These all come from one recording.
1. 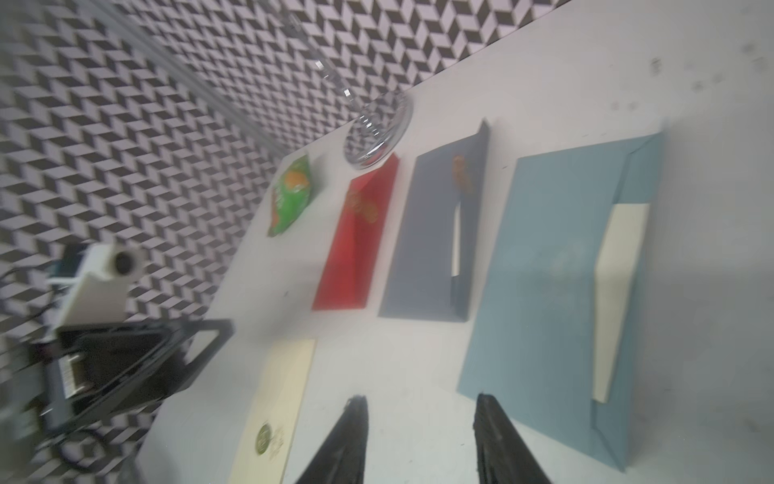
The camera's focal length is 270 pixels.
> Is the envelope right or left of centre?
Right.
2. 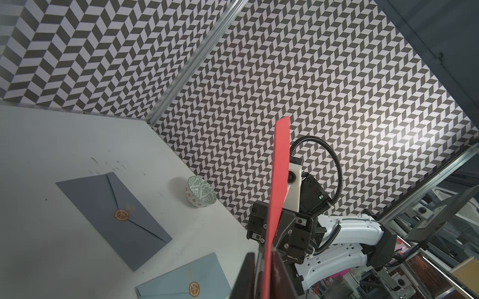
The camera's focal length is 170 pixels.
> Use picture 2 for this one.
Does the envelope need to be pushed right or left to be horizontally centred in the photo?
Right.
